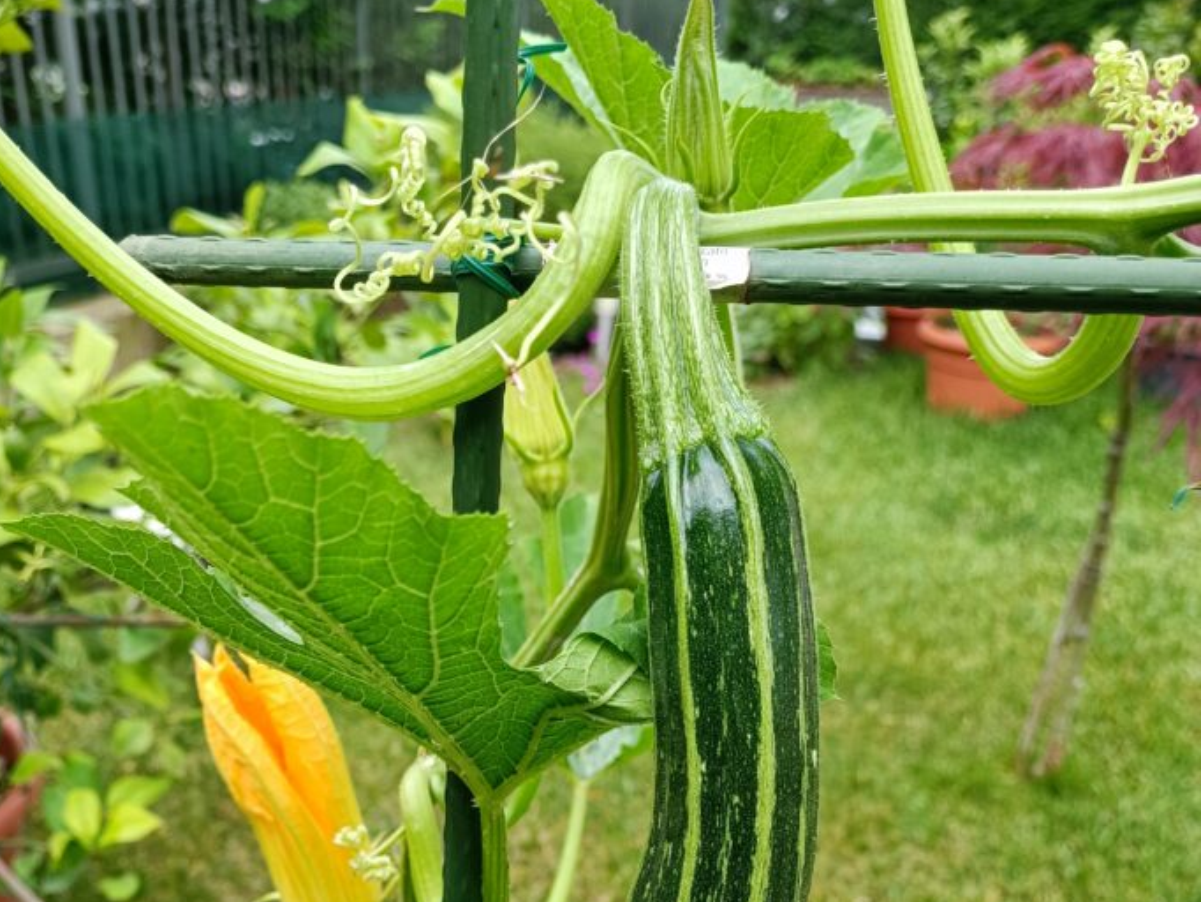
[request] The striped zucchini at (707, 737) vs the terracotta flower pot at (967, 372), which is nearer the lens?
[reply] The striped zucchini.
